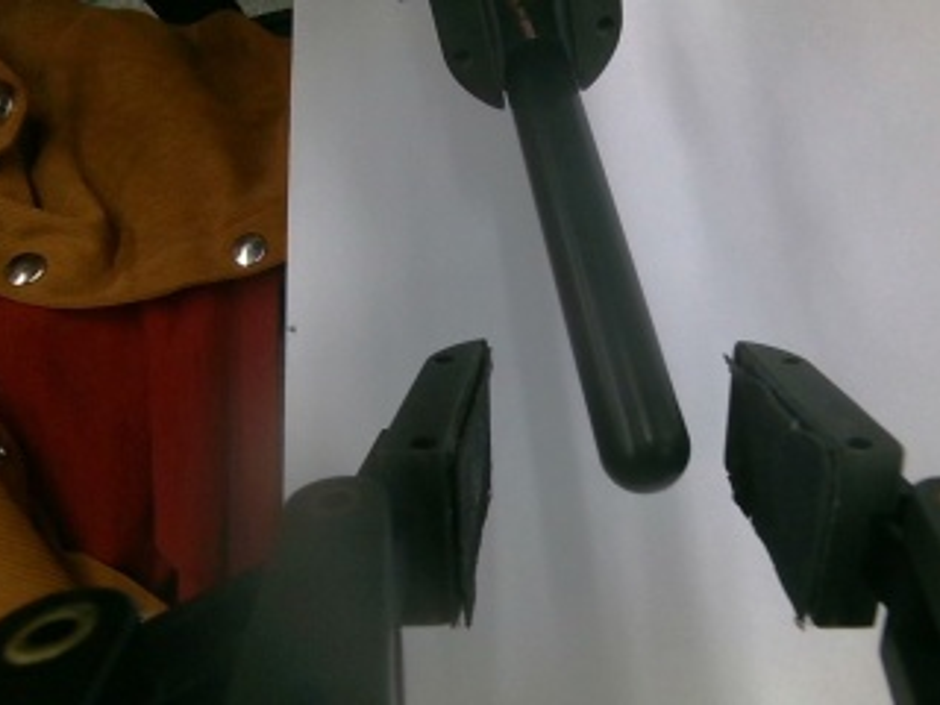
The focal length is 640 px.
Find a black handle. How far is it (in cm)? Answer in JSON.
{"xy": [627, 386], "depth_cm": 8.1}
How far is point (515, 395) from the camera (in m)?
0.177
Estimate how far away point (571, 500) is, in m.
0.172
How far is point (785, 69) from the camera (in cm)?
17.5
